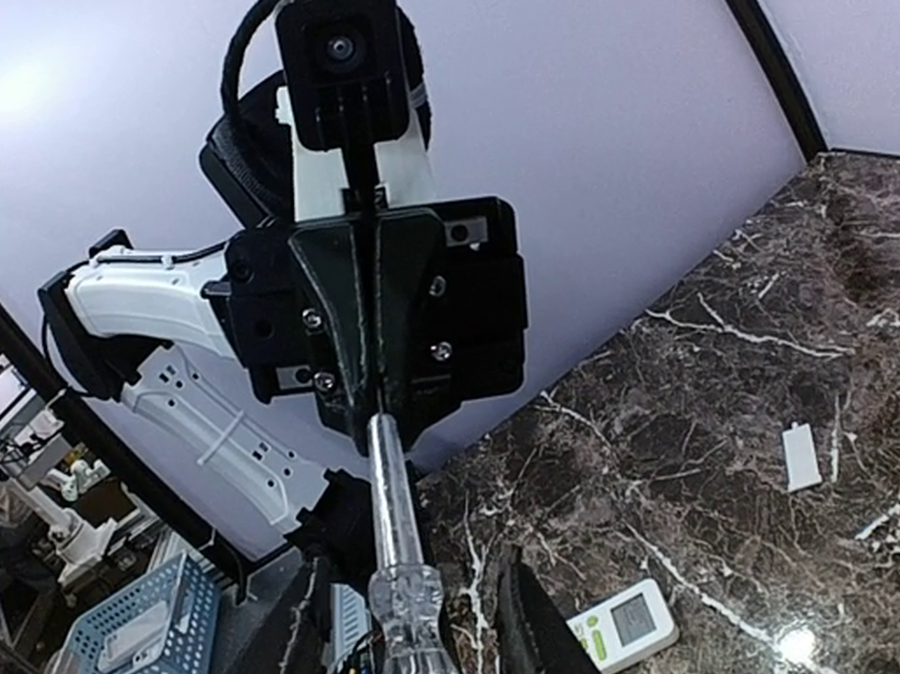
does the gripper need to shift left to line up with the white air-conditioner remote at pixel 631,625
no
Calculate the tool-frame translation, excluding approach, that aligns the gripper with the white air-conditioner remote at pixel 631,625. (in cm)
15.2 right, then 27.7 down
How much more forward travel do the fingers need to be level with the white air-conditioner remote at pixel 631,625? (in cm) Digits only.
15.3
